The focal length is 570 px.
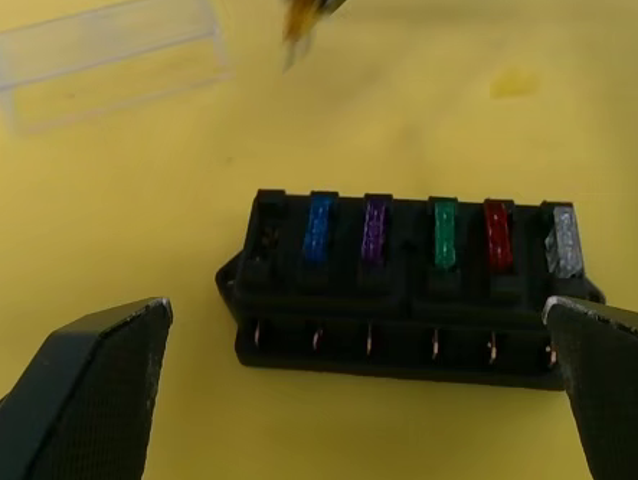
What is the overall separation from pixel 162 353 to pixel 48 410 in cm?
3.9

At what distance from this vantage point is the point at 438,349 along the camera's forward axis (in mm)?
144

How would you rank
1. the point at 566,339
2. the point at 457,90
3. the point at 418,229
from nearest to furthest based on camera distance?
the point at 566,339, the point at 418,229, the point at 457,90

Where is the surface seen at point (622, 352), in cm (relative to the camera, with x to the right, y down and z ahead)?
(4.2, 1.5, 7.7)

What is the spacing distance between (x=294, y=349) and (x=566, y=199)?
9.9cm

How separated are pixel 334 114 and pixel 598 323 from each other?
0.14m

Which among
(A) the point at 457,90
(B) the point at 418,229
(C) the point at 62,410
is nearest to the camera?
(C) the point at 62,410

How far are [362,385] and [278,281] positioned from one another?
0.123ft

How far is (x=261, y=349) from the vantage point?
5.94 inches

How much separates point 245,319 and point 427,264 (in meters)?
0.05

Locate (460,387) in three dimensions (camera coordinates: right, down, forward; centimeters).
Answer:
(3.8, 3.9, 15.0)

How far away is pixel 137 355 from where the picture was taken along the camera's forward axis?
0.276 ft

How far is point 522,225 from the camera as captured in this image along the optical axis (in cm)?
14.7

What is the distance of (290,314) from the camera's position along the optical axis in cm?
14.4

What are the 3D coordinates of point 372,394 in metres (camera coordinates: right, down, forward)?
(0.014, 0.041, 0.151)

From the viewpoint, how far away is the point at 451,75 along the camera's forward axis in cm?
22.0

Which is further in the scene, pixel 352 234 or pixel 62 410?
pixel 352 234

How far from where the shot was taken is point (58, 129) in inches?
8.63

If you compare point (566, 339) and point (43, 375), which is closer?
point (43, 375)

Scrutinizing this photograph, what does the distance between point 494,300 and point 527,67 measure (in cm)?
12.4

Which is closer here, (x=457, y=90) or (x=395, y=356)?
(x=395, y=356)

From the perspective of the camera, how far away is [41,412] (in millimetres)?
61

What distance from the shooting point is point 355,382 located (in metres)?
0.15
